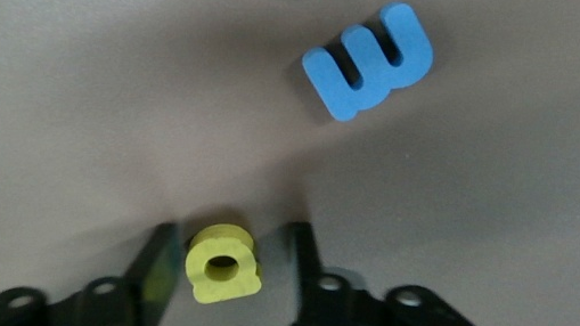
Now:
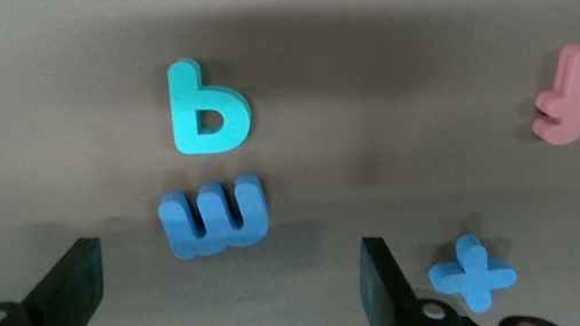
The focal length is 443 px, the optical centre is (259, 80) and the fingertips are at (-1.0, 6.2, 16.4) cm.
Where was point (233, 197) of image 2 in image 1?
[383, 31]
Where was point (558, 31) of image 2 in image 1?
out of view
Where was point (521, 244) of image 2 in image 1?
out of view
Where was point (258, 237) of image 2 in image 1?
[423, 69]
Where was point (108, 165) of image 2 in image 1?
[231, 31]
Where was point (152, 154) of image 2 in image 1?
[276, 8]
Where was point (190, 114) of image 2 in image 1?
out of view
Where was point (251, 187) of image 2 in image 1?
[403, 9]
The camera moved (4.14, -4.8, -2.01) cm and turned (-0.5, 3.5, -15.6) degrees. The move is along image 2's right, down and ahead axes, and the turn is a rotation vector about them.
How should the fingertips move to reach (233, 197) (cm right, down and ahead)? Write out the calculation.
In image 1: (383, 31)
Lens distortion: small
Corrected for the turn = (383, 31) rotated by (0.5, -3.5, 15.6) degrees = (364, 59)
Shift in y = 59 - 197 = -138 px
Pixels from centre = 59 - 80 = -21 px
Depth = (focal length · move down - pixels from centre · move ahead) / shift = (443 · (-4.8) - (-21) · (-2.01)) / (-138) = (-2126.4 - 42.21) / (-138) = -2168.61 / (-138) = 15.7 cm
Right of the camera = (x - centre x) · depth / focal length = (233 - 259) · 15.7 / 443 = -0.9 cm
Down from the camera = (y - centre y) · depth / focal length = (197 - 80) · 15.7 / 443 = 4.1 cm
Offset = (right, down, depth) - fingertips = (-0.9, 4.1, 15.7) - (-1.0, 6.2, 16.4) = (0.1, -2.1, -0.7) cm
Would the fingertips close on that exact spot? no
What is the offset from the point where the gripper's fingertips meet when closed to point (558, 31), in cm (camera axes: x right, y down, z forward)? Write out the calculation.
In image 1: out of view, so can't triangulate
Estimated depth ≈ 14.6 cm
Right of the camera = (x - centre x) · depth / focal length = (558 - 259) · 14.6 / 443 = 9.9 cm
Down from the camera = (y - centre y) · depth / focal length = (31 - 80) · 14.6 / 443 = -1.6 cm
Offset = (right, down, depth) - fingertips = (9.9, -1.6, 14.6) - (-1.0, 6.2, 16.4) = (10.9, -7.8, -1.8) cm
Would the fingertips close on that exact spot? no
